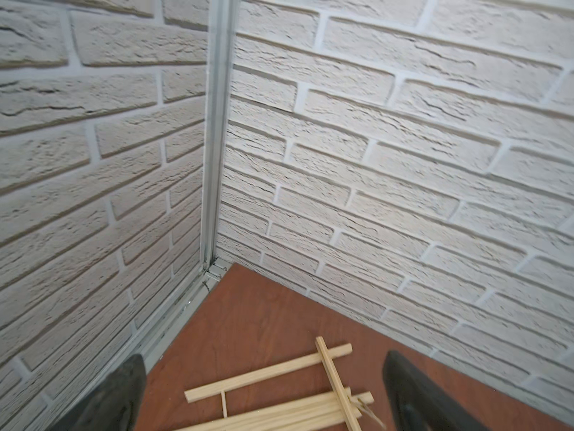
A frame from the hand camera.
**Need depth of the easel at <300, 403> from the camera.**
Approx. 427 mm.

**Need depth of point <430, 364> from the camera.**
Approx. 571 mm.

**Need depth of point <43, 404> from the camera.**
Approx. 309 mm.

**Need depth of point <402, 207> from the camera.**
Approx. 474 mm.

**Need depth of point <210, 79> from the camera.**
Approx. 427 mm.

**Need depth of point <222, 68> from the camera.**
Approx. 425 mm.

